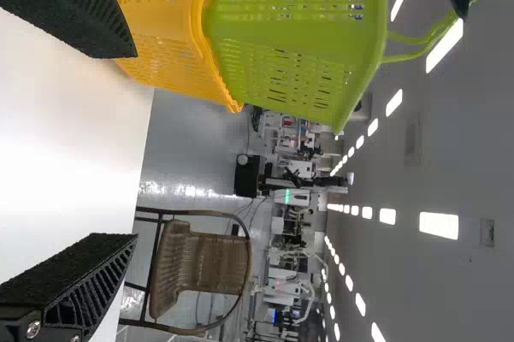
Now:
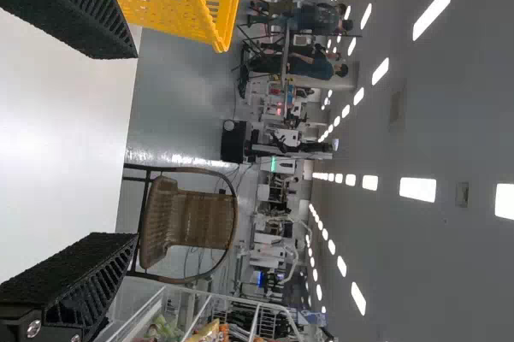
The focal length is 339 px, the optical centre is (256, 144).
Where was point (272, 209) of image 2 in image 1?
[286, 243]
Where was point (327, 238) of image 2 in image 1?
[344, 274]
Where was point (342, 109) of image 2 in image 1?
[356, 140]
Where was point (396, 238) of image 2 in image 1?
[417, 277]
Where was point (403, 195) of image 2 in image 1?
[423, 231]
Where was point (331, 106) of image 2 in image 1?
[345, 136]
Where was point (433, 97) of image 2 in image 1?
[450, 130]
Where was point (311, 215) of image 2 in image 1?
[327, 247]
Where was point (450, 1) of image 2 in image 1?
[463, 34]
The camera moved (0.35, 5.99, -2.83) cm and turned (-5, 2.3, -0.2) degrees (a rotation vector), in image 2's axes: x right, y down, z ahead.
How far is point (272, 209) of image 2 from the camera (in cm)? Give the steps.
Same point in image 1: (286, 243)
Lens distortion: small
With the camera's turn undone = (286, 243) rotated by (5, -2.3, 0.2) degrees = (272, 211)
Shift in y = 211 - 209 = 2 px, too small to triangulate
Depth by eye: about 844.9 cm
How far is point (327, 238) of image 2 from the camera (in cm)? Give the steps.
Same point in image 1: (344, 274)
Lens distortion: small
With the camera's turn undone = (344, 274) rotated by (5, -2.3, 0.2) degrees = (327, 240)
Shift in y = 240 - 238 = 2 px, too small to triangulate
Depth by eye: about 894.0 cm
